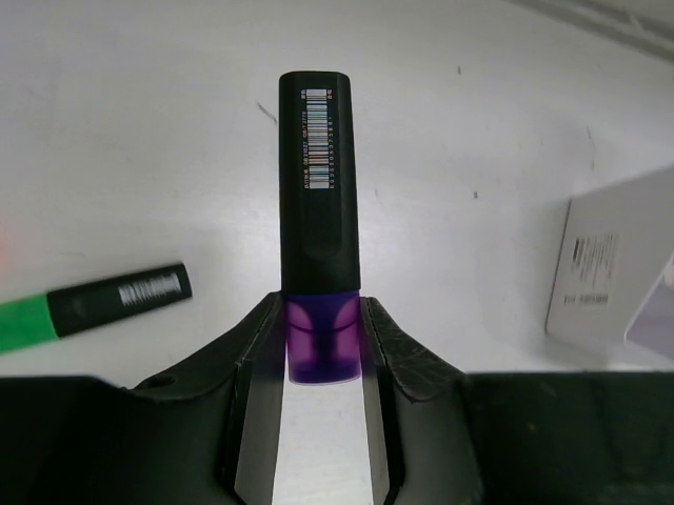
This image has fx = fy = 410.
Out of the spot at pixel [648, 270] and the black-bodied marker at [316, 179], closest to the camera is the black-bodied marker at [316, 179].
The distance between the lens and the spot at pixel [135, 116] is 26.0 centimetres.
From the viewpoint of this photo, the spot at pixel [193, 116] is 27.3 centimetres away.
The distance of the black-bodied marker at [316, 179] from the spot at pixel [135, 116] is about 18.7 centimetres.
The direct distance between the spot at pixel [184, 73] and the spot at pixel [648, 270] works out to 35.4 centimetres.
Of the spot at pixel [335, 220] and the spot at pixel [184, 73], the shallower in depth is the spot at pixel [335, 220].
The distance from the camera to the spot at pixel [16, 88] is 23.8 centimetres.
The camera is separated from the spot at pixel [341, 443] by 28.4 centimetres.
